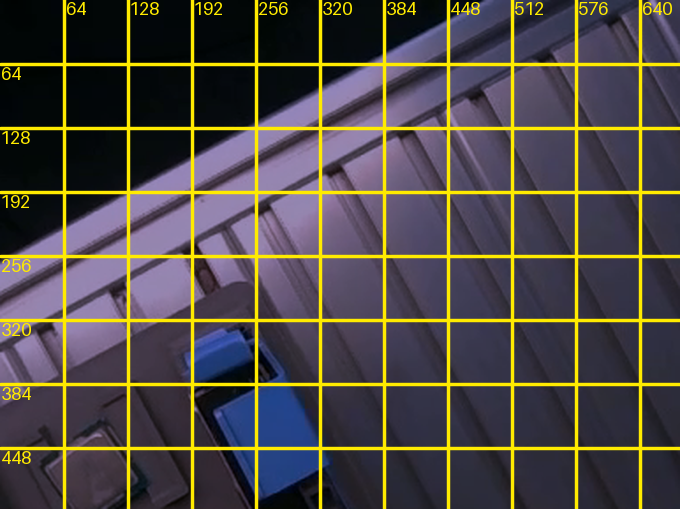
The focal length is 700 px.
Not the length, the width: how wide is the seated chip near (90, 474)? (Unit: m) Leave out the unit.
0.035
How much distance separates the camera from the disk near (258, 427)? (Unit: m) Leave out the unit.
0.177
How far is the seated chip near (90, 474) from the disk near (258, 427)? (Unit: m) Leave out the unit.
0.162
